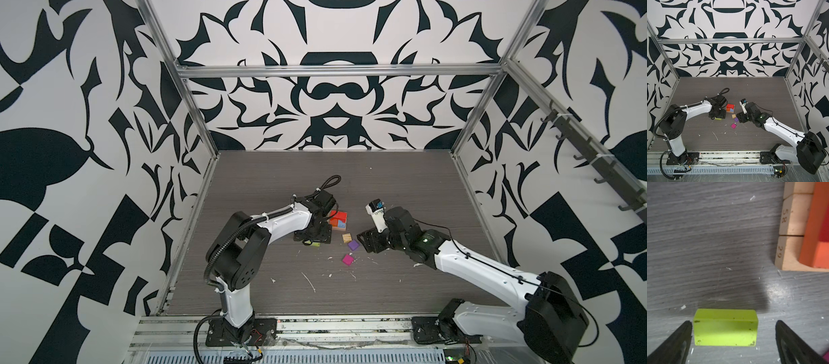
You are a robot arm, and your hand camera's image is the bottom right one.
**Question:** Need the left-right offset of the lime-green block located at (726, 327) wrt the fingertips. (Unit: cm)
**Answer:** Left by 0.5 centimeters

